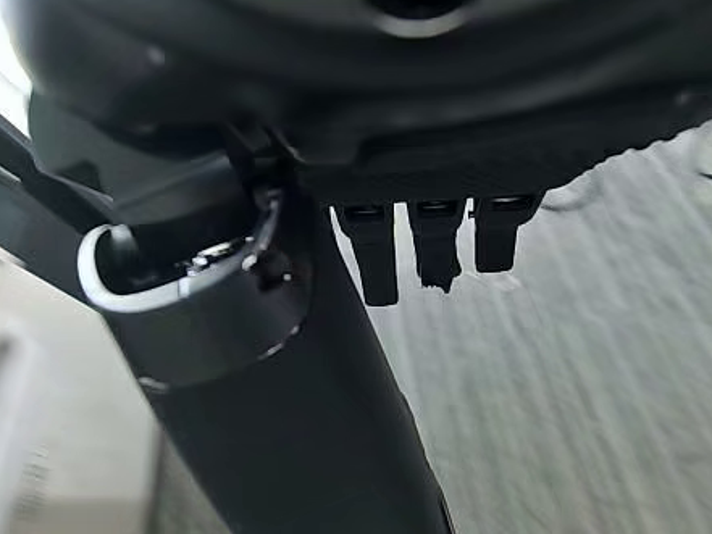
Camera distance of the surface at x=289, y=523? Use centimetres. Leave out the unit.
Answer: 7.2
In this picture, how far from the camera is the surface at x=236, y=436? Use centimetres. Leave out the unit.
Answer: 6.6
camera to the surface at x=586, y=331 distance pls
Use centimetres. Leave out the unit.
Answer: 71.1
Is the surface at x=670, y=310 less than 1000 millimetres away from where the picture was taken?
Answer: Yes.
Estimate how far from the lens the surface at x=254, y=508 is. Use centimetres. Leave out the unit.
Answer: 7.1
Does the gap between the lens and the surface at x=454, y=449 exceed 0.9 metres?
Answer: No.
